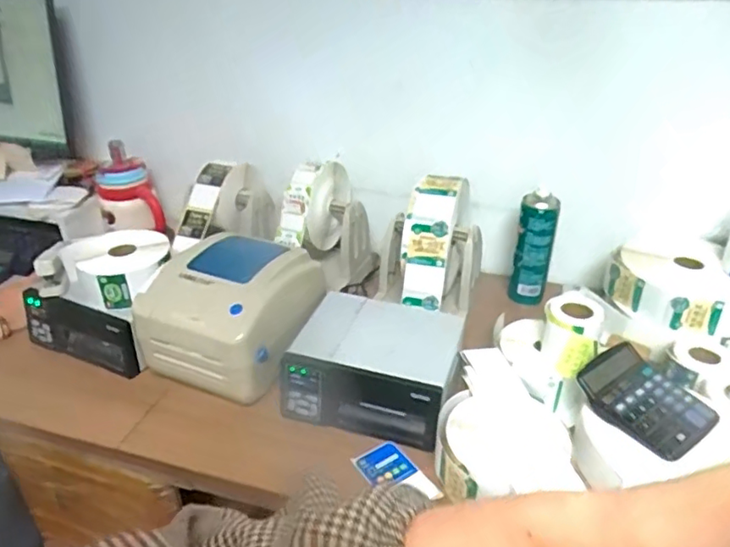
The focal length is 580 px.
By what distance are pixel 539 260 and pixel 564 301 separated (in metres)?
0.197

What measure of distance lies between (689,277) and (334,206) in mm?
601

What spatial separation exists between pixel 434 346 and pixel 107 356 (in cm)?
50.0

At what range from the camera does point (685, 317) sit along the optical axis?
88.3cm

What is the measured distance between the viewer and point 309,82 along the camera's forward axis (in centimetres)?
107.7

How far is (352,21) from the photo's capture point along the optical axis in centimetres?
103.4

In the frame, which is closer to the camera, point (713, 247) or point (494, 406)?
point (494, 406)

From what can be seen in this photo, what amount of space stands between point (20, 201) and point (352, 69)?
0.759 meters

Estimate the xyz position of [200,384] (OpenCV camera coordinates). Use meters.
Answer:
(-0.235, 0.159, 0.831)

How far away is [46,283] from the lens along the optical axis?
920mm

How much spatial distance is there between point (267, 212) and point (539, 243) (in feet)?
1.686

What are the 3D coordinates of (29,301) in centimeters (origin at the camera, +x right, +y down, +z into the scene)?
(-53.6, 4.4, 92.9)

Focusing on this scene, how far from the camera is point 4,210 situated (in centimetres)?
124.1

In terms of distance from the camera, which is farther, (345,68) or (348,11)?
(345,68)

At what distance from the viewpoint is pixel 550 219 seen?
100.3cm

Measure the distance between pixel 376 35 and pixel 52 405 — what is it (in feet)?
2.657

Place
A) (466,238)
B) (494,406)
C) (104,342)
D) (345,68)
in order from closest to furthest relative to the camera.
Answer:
(494,406)
(104,342)
(466,238)
(345,68)

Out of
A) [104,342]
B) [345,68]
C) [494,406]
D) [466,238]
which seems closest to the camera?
[494,406]

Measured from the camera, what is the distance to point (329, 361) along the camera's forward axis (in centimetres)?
77.7

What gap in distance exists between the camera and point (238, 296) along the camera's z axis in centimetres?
78.3

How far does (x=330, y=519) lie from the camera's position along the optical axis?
8.99 inches

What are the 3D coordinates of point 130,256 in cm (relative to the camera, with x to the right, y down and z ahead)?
(-36.2, -2.6, 89.8)

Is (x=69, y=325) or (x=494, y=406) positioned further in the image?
(x=69, y=325)
